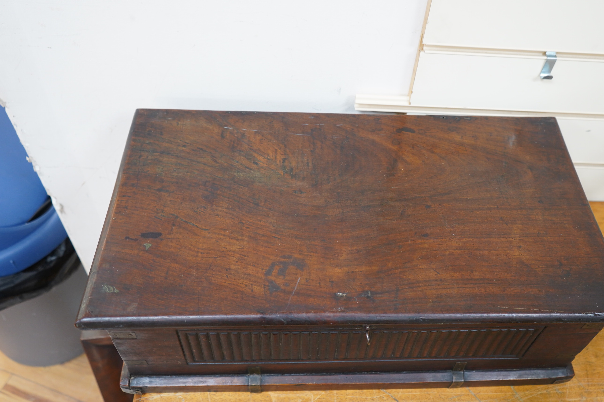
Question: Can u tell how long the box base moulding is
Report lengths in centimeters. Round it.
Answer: 55 cm.

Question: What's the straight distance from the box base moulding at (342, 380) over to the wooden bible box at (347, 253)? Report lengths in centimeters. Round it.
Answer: 17 cm.

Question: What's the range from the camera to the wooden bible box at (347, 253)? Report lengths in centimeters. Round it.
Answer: 70 cm.

